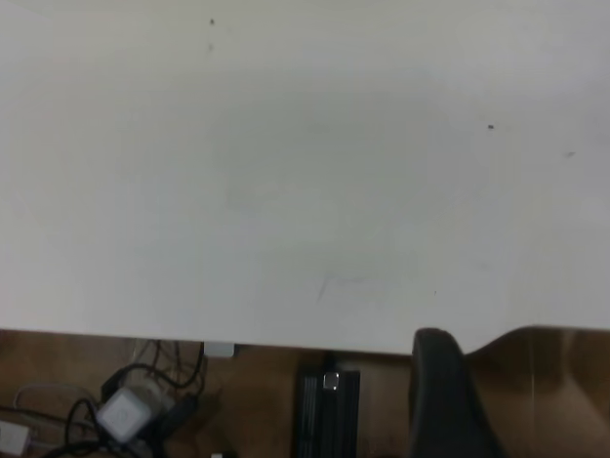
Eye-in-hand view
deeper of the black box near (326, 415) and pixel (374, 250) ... black box near (326, 415)
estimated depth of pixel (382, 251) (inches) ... 15.9
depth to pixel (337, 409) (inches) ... 47.2
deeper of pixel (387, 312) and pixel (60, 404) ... pixel (60, 404)
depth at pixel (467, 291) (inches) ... 15.7
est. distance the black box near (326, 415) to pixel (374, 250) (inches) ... 34.3
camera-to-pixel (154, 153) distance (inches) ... 16.5
